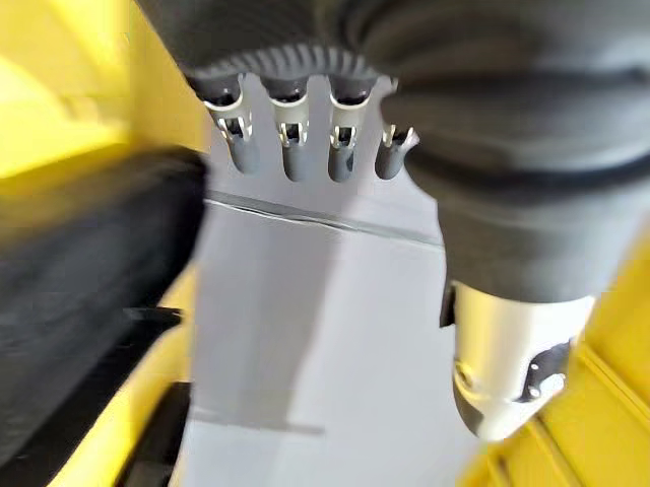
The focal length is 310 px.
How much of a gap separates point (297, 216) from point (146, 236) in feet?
1.705

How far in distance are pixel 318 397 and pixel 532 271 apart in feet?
3.074

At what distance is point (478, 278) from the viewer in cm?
7.4

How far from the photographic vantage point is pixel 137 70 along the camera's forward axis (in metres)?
0.182

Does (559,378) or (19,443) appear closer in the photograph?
(19,443)

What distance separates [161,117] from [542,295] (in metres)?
0.242

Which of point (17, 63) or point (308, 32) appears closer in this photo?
point (308, 32)

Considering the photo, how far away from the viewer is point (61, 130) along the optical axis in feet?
0.326

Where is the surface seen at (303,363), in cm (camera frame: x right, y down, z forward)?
(-8.8, 30.3, 83.5)

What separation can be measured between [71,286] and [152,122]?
0.470 feet

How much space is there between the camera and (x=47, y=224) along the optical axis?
0.090 metres

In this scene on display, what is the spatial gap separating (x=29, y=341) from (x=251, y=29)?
4.54 inches

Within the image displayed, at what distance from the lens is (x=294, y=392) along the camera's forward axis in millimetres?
877

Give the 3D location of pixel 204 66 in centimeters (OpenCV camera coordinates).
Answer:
(-4.9, -7.0, 11.6)

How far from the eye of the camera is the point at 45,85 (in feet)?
0.396

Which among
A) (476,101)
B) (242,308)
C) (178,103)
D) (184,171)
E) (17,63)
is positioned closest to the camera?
(476,101)

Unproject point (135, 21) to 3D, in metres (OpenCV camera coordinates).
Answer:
(-0.117, -0.135, 0.178)

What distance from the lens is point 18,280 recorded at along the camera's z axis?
0.084 metres

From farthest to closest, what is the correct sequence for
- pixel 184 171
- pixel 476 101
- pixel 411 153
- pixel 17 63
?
pixel 184 171 > pixel 17 63 > pixel 411 153 > pixel 476 101

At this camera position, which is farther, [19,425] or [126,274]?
[126,274]

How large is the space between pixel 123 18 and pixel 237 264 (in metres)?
0.552

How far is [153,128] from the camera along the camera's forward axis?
203 millimetres

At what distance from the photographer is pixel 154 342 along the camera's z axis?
15.1 cm
